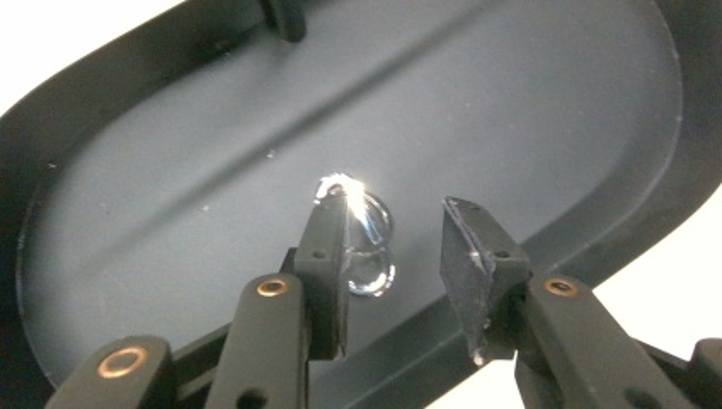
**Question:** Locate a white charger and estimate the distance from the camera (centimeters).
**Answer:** not in the image

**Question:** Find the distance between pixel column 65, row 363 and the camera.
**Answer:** 13.8 cm

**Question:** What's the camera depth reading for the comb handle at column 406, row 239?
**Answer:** not found

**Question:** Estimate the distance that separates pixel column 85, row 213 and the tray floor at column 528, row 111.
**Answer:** 18.4 cm

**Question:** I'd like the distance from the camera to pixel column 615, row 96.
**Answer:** 15.9 cm

